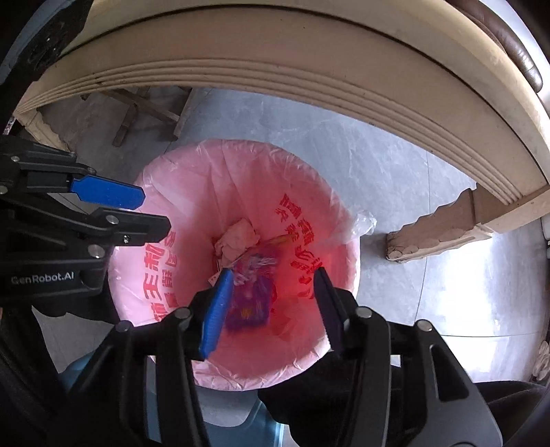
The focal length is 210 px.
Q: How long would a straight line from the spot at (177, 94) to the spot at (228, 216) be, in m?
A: Somewhere around 0.583 m.
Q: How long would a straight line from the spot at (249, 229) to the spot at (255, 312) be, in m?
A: Somewhere around 0.153 m.
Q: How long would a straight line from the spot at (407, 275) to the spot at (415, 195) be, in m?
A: Somewhere around 0.240 m.
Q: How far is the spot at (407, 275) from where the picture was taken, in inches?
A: Roughly 17.9 in from the viewpoint.
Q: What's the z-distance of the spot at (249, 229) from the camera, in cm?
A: Roughly 38.9 cm from the viewpoint.
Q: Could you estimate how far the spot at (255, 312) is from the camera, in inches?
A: I'd estimate 11.9 in.
